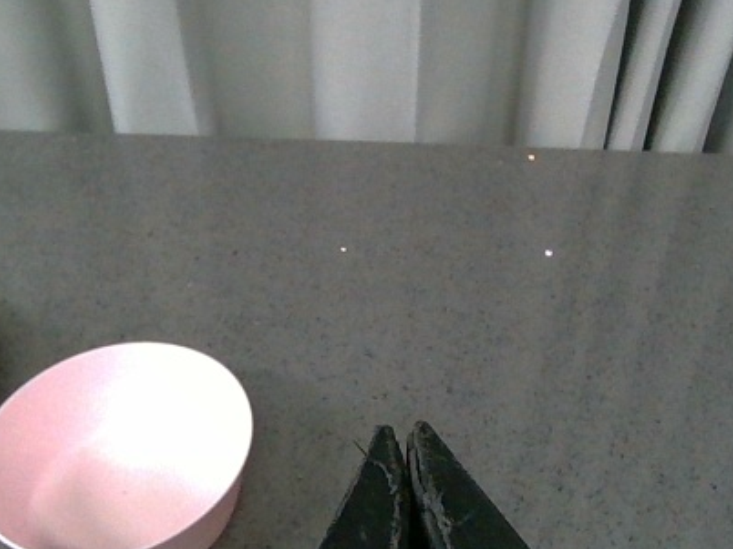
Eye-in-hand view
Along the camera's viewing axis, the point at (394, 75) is 24.1 in out.
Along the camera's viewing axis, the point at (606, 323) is 17.9 in out.
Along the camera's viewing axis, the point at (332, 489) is 13.7 in out.
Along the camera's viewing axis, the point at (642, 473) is 14.2 in out.
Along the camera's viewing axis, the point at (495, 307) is 18.3 in out.
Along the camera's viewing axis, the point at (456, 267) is 19.8 in out.
